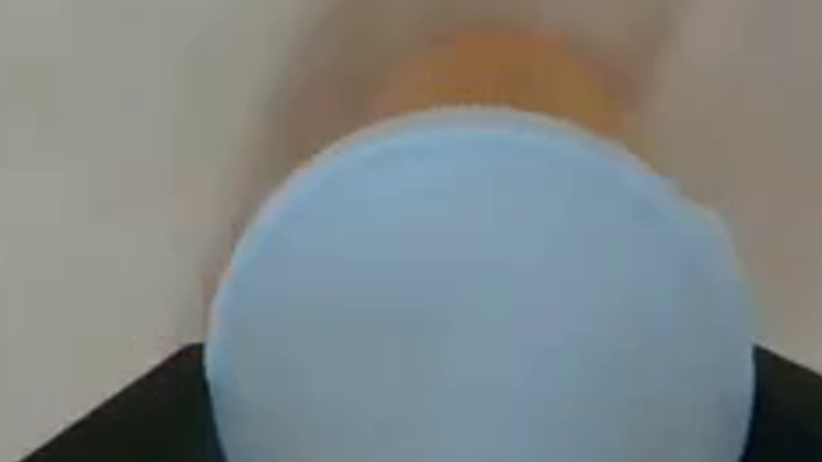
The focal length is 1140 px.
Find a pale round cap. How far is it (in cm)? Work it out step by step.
Location: (477, 358)
Edge pixels: (208, 364), (750, 364)
Apparent span = 750 - 208 = 542 px
Real span: about 4.1 cm
Distance = focal length * real span / apparent span = 1140 * 4.1 / 542 = 8.6 cm
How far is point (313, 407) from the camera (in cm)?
8.7
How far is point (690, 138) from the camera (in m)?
0.152
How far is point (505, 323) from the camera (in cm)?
8.3
